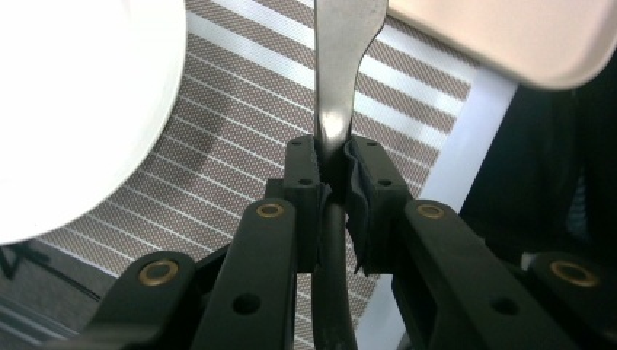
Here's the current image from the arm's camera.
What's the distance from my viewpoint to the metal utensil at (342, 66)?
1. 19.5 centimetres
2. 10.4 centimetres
2
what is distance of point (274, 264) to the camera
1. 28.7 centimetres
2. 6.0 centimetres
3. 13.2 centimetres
2
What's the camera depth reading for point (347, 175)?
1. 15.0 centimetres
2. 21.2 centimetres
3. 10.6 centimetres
3
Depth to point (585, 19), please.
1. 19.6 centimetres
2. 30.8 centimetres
1
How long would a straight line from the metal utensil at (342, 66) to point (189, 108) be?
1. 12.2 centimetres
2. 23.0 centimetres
1
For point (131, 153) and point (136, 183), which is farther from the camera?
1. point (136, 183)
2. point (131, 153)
1
